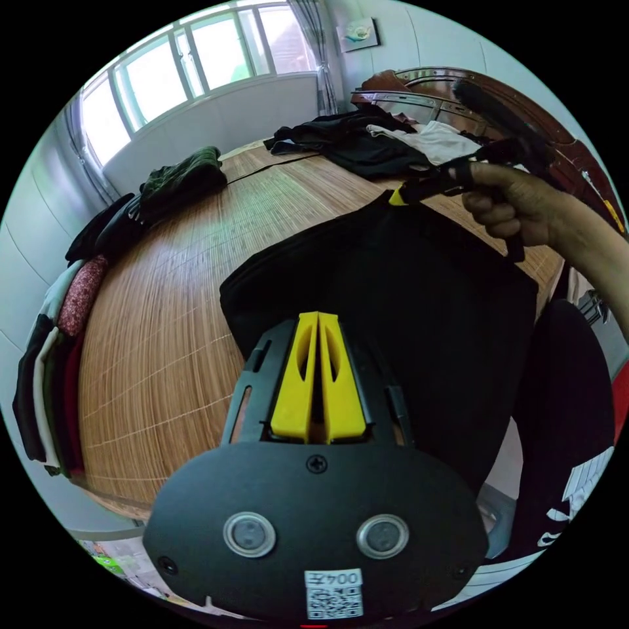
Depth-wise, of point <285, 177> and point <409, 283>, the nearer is point <409, 283>.
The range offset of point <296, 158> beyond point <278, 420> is 44.7 centimetres.
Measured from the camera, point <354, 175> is 39.0 centimetres away.
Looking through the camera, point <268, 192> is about 39.0 centimetres away.
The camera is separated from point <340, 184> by 36.8 centimetres.
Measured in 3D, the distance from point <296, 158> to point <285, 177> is 18.9 centimetres.
